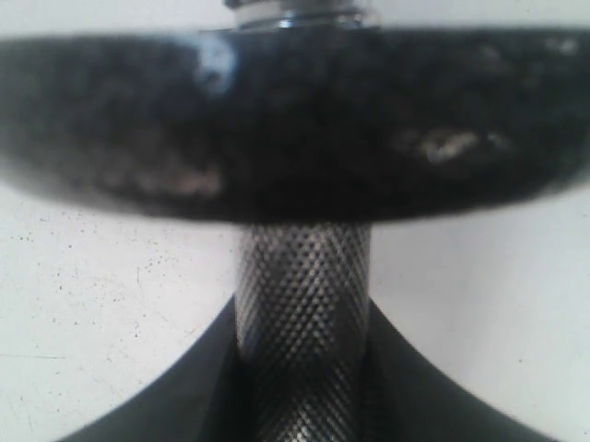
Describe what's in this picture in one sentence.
A close-up of a glossy black disc-shaped object above a textured, cross-hatched cylinder, with a pale speckled surface behind.
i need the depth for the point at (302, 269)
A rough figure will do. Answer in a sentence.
The point at (302, 269) sits about 83 millimetres away.
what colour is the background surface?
It's a pale, whitish grey.
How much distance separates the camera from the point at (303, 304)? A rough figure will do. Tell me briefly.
83 millimetres or so.
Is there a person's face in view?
No, no face.
